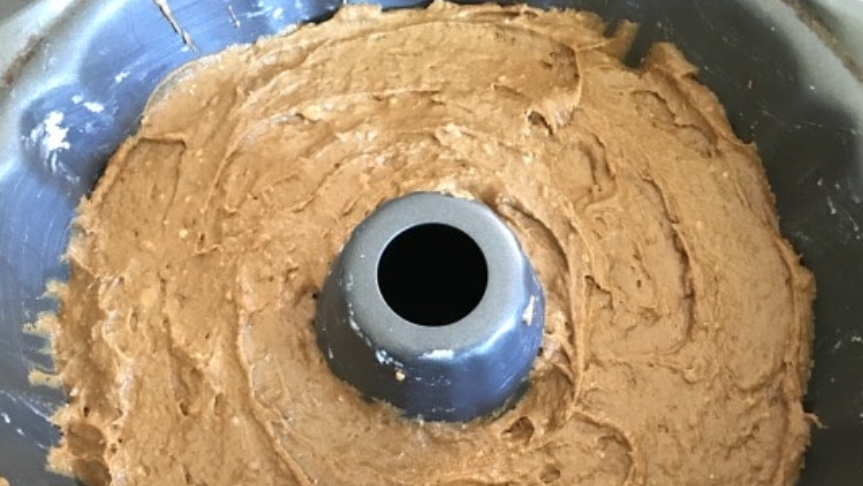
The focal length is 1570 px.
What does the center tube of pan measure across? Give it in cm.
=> Maybe 6.2 cm.
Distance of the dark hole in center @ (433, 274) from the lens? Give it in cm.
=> It's roughly 44.6 cm from the lens.
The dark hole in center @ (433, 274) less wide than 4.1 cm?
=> Yes
